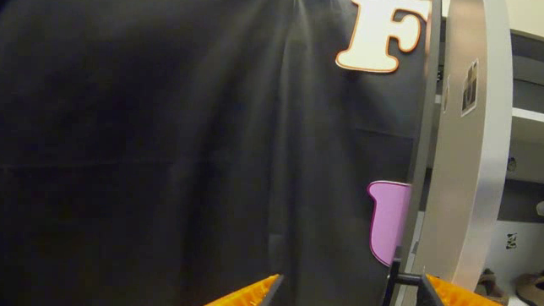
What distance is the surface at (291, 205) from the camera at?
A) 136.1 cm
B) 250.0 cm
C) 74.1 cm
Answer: C) 74.1 cm
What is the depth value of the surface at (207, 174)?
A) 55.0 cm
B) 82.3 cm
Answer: A) 55.0 cm
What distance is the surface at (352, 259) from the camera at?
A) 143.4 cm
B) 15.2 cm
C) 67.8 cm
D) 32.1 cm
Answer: C) 67.8 cm
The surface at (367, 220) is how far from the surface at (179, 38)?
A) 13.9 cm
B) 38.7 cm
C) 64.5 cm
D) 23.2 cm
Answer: C) 64.5 cm
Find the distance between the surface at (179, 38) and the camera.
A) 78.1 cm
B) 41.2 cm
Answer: B) 41.2 cm
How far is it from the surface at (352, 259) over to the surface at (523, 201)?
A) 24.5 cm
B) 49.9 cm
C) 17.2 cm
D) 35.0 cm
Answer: B) 49.9 cm
